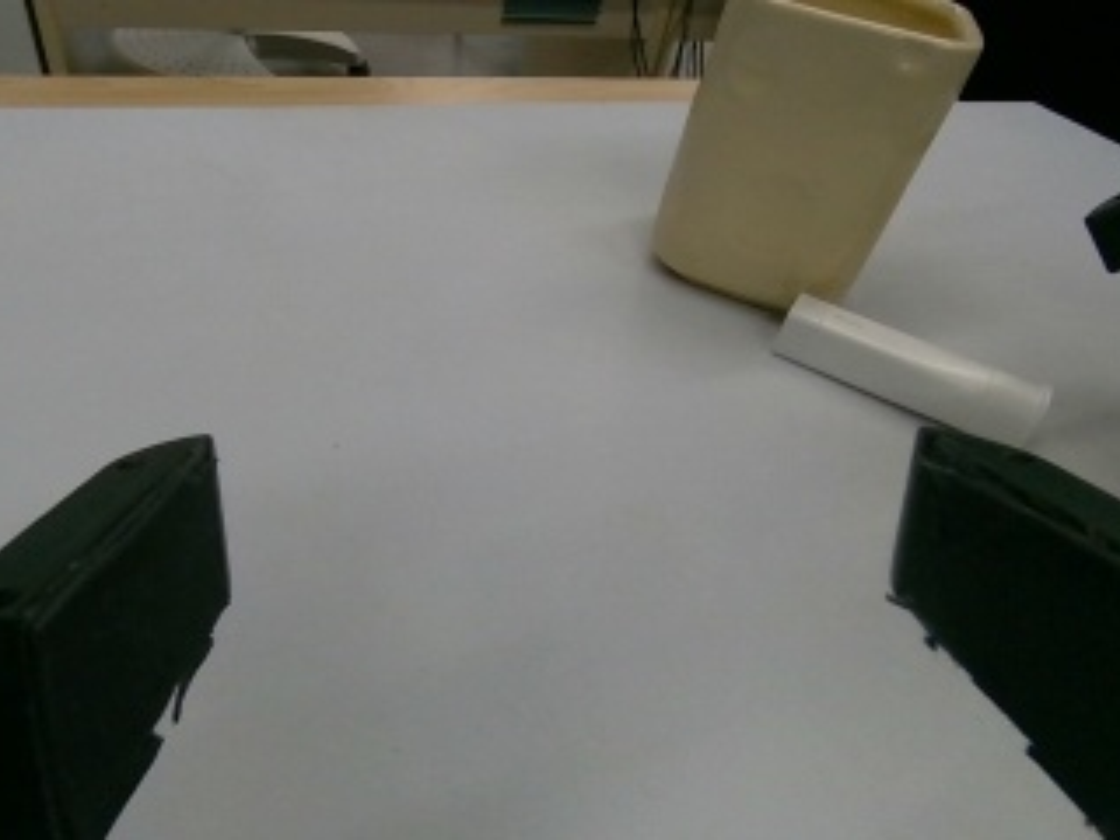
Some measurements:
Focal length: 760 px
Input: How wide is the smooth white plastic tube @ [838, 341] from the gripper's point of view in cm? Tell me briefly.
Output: The smooth white plastic tube @ [838, 341]: about 2.2 cm.
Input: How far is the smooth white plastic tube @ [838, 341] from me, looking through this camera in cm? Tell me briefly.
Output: About 27.6 cm.
